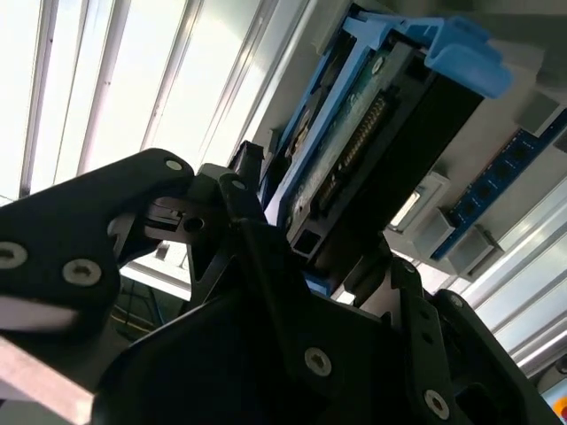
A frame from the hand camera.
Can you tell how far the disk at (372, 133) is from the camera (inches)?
Depth: 3.5 in.

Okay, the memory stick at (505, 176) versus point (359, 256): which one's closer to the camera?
Going with point (359, 256).

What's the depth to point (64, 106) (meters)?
It's 0.248 m away.

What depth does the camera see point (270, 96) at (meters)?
Point (270, 96) sits about 0.237 m away.

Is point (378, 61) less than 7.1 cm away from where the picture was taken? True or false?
false

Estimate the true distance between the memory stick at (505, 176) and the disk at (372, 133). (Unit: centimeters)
That's roughly 18.6 cm.

